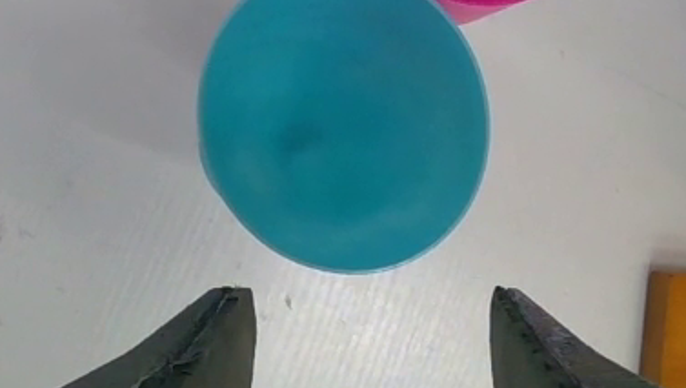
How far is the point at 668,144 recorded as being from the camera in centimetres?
42.5

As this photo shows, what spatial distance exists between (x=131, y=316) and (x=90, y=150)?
0.08 metres

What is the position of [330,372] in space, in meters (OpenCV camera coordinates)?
(-0.006, 0.089, 0.393)

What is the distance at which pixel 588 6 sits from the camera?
1.370 ft

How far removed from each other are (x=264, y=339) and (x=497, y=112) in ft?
0.54

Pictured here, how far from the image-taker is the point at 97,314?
375mm

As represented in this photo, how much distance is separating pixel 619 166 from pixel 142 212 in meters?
0.25

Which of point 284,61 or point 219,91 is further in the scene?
point 284,61

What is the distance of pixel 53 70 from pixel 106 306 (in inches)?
4.43

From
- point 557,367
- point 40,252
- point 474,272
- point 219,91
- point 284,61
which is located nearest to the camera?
point 557,367

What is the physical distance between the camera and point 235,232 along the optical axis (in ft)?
1.26

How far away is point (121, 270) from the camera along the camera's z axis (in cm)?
37.6

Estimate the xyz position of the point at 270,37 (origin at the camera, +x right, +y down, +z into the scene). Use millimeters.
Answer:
(-22, -48, 244)

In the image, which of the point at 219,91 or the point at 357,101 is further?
the point at 357,101

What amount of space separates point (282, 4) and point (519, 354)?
14.3cm

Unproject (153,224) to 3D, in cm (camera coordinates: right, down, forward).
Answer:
(-8.9, 1.5, 37.9)

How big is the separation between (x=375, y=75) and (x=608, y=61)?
0.21 metres

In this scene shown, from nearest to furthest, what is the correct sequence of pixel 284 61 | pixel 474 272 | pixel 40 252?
pixel 284 61
pixel 40 252
pixel 474 272

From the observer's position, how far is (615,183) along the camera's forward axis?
1.375 ft

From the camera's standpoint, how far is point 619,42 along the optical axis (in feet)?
1.38

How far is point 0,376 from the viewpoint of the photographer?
0.37 metres

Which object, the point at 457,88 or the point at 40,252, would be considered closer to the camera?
the point at 457,88

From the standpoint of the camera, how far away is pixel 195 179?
1.254 feet
